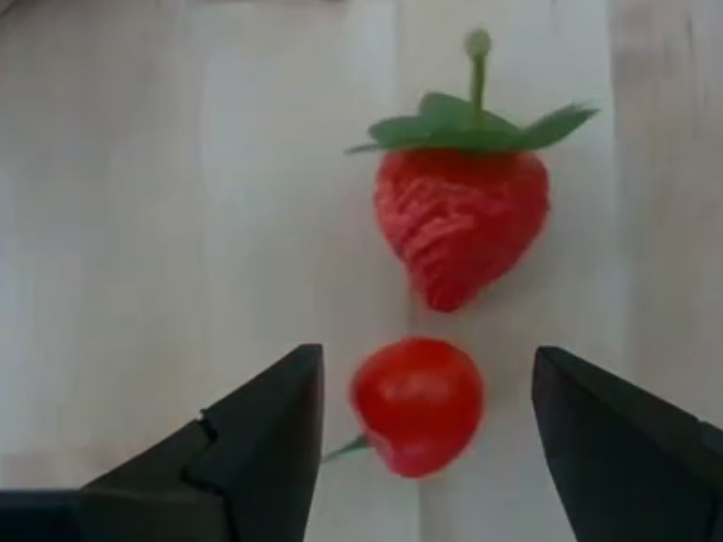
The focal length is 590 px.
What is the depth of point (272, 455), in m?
0.071
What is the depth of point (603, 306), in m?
0.125
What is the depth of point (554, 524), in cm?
12.4
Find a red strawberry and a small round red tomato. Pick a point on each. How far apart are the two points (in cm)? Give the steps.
Red strawberry: pixel (461, 208), depth ≈ 10.0 cm
Small round red tomato: pixel (417, 406), depth ≈ 10.9 cm
Difference across the image ≈ 3.6 cm
Depth difference = 10.9 − 10.0 = 0.9 cm
Distance = √(difference across the image² + depth difference²) = √(3.6² + 0.9²) = 3.7 cm
